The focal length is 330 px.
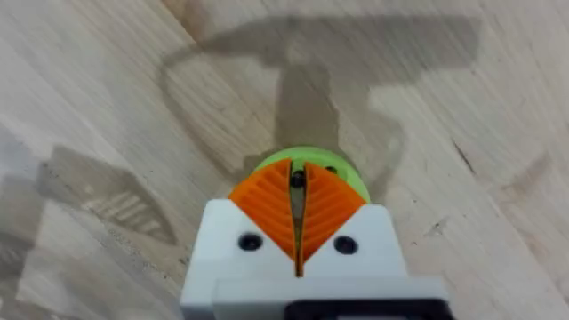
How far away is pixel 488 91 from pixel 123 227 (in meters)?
0.271

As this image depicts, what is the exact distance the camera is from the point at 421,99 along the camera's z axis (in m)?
0.212

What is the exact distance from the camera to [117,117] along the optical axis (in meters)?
0.216

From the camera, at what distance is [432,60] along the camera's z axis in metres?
0.204

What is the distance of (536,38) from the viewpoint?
0.200m

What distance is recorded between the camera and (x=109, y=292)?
0.845ft

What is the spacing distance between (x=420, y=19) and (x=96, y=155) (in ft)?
0.751

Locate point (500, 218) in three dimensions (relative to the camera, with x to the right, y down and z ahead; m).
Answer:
(0.156, 0.046, 0.238)

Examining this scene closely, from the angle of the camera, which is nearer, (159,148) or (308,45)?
(308,45)

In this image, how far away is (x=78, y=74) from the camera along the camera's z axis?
0.207 m

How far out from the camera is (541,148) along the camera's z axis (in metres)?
0.221

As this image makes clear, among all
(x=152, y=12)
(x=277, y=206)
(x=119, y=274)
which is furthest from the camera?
(x=119, y=274)

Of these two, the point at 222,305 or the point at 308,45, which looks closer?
the point at 222,305

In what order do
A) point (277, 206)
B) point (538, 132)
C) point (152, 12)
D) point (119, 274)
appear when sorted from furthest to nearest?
point (119, 274) → point (538, 132) → point (152, 12) → point (277, 206)

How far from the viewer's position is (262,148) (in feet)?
0.727

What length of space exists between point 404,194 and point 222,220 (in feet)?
0.459

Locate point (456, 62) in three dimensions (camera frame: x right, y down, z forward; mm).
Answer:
(106, -59, 205)

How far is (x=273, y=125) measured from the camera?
217mm

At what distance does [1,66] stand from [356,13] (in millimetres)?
225

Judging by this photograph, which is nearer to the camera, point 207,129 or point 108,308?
point 207,129

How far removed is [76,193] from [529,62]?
0.316 metres

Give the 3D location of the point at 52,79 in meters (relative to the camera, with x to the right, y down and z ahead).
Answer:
(-0.152, -0.049, 0.208)

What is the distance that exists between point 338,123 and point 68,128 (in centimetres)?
18.1
